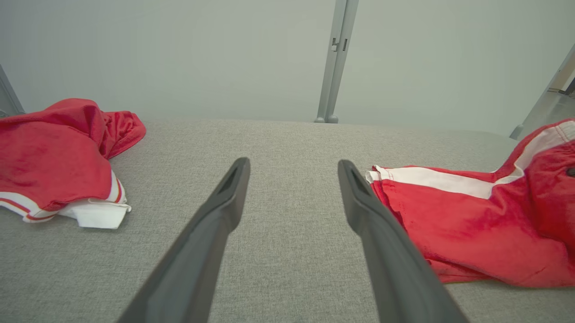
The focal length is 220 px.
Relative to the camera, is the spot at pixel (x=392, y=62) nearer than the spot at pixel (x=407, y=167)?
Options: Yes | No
No

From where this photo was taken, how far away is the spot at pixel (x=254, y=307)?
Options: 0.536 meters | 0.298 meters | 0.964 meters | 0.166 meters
0.166 meters

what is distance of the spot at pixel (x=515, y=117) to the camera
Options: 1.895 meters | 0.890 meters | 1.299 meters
0.890 meters

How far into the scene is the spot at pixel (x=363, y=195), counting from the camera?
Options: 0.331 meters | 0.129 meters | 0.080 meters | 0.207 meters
0.080 meters

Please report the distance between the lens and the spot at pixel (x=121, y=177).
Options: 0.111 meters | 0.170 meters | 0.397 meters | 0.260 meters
0.260 meters

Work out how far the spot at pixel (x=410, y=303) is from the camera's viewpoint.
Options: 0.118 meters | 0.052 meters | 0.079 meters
0.052 meters

